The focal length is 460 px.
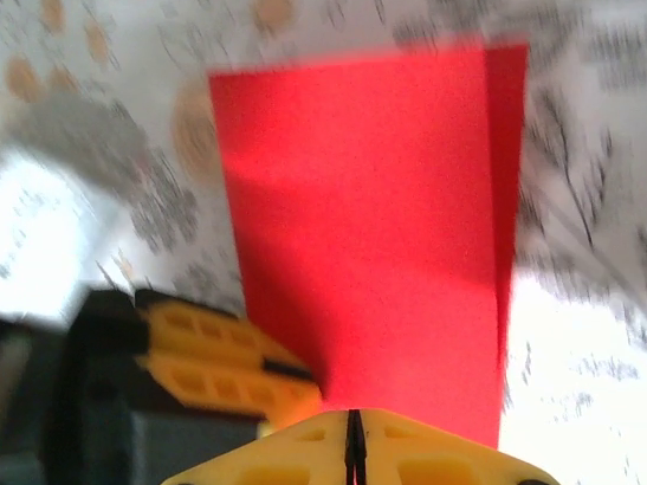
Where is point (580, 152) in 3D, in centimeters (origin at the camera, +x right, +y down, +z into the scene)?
(6.1, -2.1, 10.6)

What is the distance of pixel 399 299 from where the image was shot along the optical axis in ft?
0.463

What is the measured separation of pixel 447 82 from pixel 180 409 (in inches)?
4.31

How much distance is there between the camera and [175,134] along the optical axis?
0.628 feet

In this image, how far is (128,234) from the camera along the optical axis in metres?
0.227

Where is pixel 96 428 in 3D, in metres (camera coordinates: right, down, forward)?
(-0.057, 0.047, 0.118)

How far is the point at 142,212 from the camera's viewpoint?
216 millimetres

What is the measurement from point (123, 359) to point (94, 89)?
0.479 feet

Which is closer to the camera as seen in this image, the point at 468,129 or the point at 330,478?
the point at 330,478

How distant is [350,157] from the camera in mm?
138

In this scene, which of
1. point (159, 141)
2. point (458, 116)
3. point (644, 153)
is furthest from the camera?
point (159, 141)

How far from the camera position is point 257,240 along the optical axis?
0.166 metres

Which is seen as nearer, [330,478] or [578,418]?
[330,478]

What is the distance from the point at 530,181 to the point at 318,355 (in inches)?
3.67

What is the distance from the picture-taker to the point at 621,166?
10.2cm

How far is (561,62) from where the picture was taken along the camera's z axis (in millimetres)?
105

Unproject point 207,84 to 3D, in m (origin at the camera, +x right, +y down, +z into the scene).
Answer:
(-0.043, -0.058, 0.175)

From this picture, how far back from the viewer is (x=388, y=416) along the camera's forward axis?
0.083m

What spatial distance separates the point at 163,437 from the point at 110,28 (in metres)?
0.172

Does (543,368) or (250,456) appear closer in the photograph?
(250,456)

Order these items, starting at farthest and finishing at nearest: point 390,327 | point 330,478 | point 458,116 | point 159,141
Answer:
point 159,141, point 390,327, point 458,116, point 330,478

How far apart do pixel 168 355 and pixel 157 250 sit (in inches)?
3.08

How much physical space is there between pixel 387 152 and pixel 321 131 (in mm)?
23
